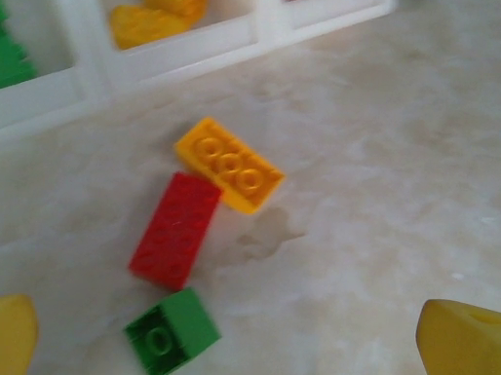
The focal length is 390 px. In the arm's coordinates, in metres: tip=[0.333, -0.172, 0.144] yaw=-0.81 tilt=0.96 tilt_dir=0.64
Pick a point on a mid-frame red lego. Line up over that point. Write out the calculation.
Mid-frame red lego: pixel (176, 230)
Where the gripper would land: (189, 348)
Gap right in the picture ~ -0.009 m
Gap up in the picture ~ 0.061 m
Picture right, in the arm's axes = (cos(yaw), sin(yaw)) = (cos(-0.81), sin(-0.81)) = (0.689, -0.724)
Picture up, in the arm's axes = (-sin(yaw), cos(yaw)) = (0.724, 0.689)
Move = gap right * picture right + gap up * picture up = -0.009 * (0.689, -0.724) + 0.061 * (0.724, 0.689) = (0.038, 0.049) m
New position = tip + move = (0.333, -0.172) + (0.038, 0.049) = (0.371, -0.123) m
Length of the move = sqrt(0.038**2 + 0.049**2) = 0.062 m
Lined up before the move (within 0.02 m)? 0.062 >= 0.02, so no
